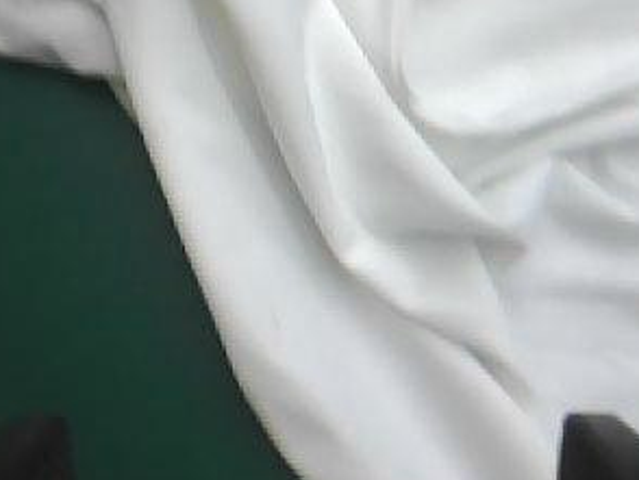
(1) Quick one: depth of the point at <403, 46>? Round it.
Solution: roughly 35 cm
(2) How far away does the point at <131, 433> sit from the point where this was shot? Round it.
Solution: roughly 33 cm
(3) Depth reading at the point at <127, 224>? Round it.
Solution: roughly 34 cm
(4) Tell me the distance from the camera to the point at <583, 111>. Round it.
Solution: roughly 35 cm
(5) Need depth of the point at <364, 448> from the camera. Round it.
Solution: roughly 33 cm
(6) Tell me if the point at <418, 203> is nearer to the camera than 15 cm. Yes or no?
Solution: no
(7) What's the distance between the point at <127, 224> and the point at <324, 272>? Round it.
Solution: roughly 6 cm
